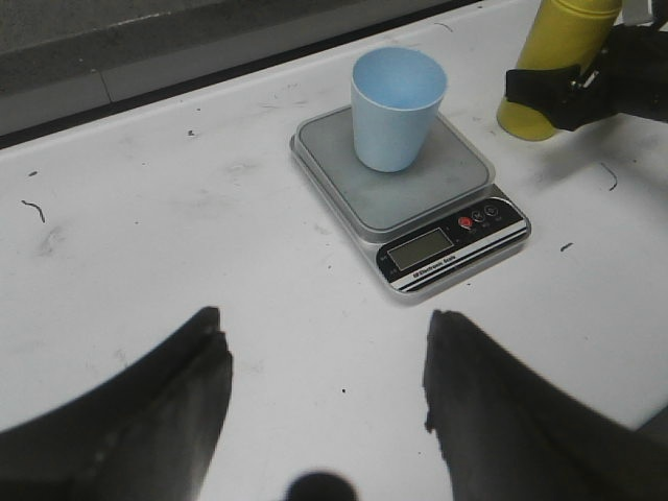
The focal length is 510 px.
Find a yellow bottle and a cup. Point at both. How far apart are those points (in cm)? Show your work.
Yellow bottle: pixel (569, 31), depth ≈ 43.6 cm
Cup: pixel (398, 88), depth ≈ 43.6 cm
Difference across the image ≈ 15.1 cm
Depth difference = 43.6 - 43.6 = 0.0 cm
Straight-line distance = √(difference across the image² + depth difference²) = √(15.1² + 0.0²) = 15.1 cm
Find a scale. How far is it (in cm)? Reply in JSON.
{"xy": [432, 223], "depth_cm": 43.7}
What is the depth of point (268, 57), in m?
0.591
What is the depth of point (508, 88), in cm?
46.8
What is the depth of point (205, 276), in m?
0.422
